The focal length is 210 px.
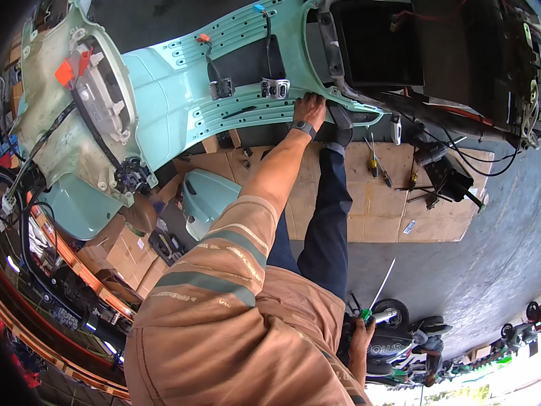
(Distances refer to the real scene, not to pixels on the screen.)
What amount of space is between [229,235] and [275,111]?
1.673 ft

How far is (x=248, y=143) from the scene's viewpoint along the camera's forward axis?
45.37 inches

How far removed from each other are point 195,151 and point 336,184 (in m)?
0.92

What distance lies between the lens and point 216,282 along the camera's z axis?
17.0 centimetres

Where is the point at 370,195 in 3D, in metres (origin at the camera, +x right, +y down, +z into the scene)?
(0.578, -0.041, 1.114)

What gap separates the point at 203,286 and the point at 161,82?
0.59 m

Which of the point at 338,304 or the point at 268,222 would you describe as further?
the point at 338,304

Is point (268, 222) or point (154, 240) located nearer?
point (268, 222)

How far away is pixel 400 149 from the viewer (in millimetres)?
902

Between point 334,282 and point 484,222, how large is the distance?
141.0 cm

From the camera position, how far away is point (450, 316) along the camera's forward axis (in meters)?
1.87

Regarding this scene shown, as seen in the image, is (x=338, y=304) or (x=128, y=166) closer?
(x=128, y=166)

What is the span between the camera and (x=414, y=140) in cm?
77.9

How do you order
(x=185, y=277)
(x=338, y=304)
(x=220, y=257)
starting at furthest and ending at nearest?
(x=338, y=304), (x=220, y=257), (x=185, y=277)

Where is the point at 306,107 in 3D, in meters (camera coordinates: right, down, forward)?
(0.086, -0.241, 0.482)

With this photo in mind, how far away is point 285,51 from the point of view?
0.42 metres

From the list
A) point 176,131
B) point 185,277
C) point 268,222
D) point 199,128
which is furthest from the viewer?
point 199,128

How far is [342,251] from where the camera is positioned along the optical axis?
0.60 meters

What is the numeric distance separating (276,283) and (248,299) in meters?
0.29

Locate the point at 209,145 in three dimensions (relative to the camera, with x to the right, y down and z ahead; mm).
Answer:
(-353, -324, 1132)

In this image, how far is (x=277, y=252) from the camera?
511 millimetres

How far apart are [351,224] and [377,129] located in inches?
25.69

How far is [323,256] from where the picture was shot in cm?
58.0
